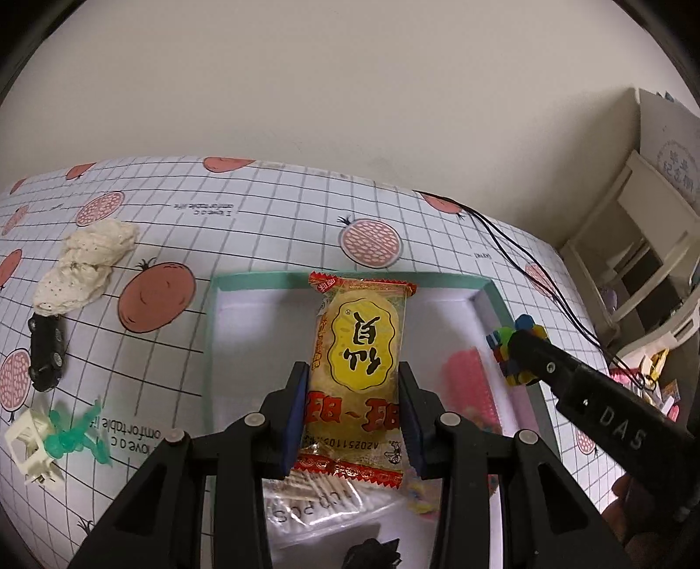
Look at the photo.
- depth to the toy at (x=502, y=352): 0.144 m.
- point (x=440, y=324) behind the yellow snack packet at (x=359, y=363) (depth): 0.105 m.
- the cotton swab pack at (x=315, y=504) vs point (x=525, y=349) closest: The cotton swab pack at (x=315, y=504).
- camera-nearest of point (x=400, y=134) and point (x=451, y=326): Point (x=451, y=326).
